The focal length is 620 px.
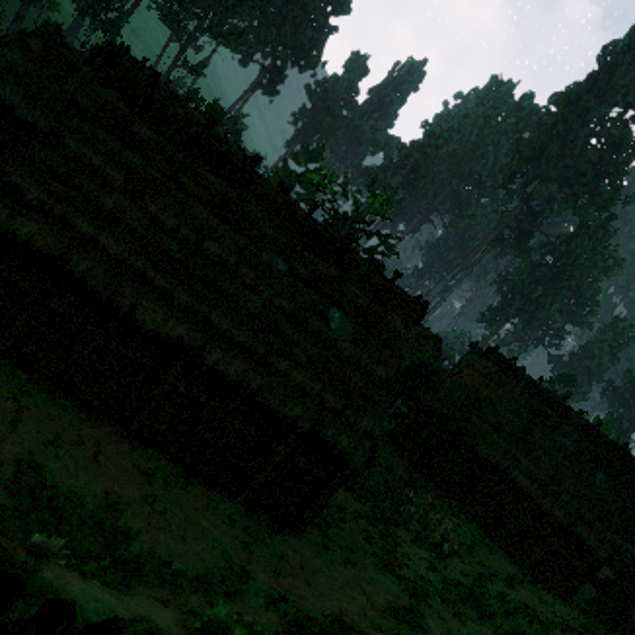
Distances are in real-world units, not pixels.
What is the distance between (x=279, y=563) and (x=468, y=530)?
18280 mm

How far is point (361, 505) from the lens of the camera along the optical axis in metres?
26.1

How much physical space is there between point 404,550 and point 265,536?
9122 mm

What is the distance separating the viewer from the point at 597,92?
8699cm

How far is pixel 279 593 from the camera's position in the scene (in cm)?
1468

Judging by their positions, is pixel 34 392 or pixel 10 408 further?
pixel 34 392

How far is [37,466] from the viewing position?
1250 cm

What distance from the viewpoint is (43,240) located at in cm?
1493

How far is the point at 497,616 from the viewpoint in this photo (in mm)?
21720

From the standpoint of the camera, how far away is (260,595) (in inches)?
542

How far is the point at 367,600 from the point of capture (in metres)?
16.9

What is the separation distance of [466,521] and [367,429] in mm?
17281

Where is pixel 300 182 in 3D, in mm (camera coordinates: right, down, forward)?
(-2188, -13846, 69866)

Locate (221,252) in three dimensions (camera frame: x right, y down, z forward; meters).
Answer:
(-2.79, -1.67, 17.72)

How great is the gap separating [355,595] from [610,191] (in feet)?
260

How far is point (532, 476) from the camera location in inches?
1285

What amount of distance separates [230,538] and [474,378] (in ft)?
80.4

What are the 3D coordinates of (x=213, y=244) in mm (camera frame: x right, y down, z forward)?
(-2997, -1884, 17671)

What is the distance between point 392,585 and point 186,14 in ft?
229
